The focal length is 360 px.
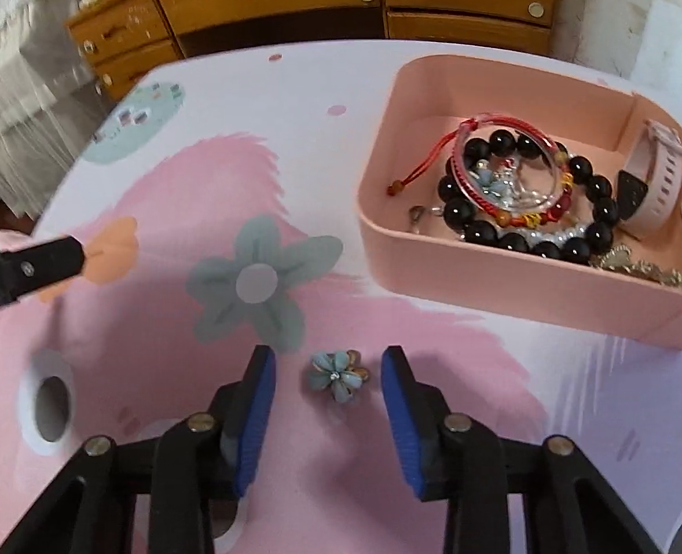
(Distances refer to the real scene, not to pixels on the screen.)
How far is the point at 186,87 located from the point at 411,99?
0.724 ft

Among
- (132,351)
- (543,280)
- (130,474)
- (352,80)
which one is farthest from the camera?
(352,80)

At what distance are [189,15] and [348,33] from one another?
0.36 m

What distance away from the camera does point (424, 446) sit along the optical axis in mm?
73

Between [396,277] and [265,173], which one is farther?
[265,173]

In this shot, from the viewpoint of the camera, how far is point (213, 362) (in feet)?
0.49

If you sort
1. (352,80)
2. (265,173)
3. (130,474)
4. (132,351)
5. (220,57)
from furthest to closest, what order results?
1. (220,57)
2. (352,80)
3. (265,173)
4. (132,351)
5. (130,474)

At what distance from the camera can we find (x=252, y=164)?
204 mm

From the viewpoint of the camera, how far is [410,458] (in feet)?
0.26

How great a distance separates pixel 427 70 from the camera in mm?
167

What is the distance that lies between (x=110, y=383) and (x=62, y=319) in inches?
2.65

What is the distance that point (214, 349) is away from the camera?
152mm

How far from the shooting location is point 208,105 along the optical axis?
248 millimetres

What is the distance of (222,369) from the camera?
0.15 meters

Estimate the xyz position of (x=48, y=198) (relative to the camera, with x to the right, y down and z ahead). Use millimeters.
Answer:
(-1278, -330, 1133)

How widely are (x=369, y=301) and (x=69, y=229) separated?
0.23 meters

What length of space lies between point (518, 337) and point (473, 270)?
0.145 ft

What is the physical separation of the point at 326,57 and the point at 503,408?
28.2cm

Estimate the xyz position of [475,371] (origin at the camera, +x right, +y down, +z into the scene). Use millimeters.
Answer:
(54, 38, 132)

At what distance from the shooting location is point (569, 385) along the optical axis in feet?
0.40

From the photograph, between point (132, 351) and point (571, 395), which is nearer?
point (571, 395)

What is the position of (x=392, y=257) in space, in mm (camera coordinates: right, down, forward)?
(19, -7, 126)

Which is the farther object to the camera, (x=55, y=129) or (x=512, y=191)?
(x=55, y=129)
